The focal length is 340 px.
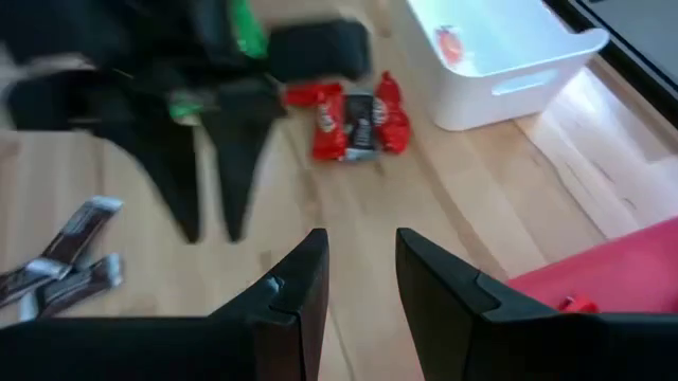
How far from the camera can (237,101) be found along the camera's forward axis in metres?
0.16

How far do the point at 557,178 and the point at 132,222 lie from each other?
387mm

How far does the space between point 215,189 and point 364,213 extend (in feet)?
0.47

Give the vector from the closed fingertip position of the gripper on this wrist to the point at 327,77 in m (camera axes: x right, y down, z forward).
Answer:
(-0.014, -0.064, 0.034)

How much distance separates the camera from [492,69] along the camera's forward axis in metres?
0.36

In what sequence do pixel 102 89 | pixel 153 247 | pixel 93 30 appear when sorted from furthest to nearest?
pixel 153 247, pixel 102 89, pixel 93 30

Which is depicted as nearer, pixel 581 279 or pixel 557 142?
pixel 581 279

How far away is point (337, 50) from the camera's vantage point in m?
0.14

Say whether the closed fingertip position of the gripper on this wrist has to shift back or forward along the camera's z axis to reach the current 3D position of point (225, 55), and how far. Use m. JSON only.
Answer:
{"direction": "forward", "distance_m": 0.054}

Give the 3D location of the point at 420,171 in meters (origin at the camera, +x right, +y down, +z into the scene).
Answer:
(0.077, -0.014, 0.318)

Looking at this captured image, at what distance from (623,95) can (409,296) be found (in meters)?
0.39

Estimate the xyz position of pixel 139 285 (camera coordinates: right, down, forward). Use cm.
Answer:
(-16.5, 8.2, 28.7)

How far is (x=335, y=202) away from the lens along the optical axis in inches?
12.19

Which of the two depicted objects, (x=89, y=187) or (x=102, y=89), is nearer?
(x=102, y=89)

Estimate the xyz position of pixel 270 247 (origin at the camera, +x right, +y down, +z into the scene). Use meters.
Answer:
(-0.056, 0.051, 0.295)

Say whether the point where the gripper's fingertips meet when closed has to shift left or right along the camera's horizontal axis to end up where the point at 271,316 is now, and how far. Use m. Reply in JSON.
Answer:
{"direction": "left", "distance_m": 0.021}

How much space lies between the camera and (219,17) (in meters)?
0.16

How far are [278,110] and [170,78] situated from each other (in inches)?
2.09

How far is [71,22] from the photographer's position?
0.372 ft

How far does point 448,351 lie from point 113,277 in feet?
0.99

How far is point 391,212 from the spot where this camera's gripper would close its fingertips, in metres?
0.20

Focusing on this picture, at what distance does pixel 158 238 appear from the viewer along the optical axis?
0.30 meters

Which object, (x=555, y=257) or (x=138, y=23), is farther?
(x=555, y=257)

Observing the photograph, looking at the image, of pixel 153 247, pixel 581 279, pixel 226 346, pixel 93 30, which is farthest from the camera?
pixel 153 247

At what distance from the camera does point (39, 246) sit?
12.18 inches

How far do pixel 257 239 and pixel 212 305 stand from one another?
6.3 cm

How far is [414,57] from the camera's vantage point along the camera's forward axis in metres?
0.34
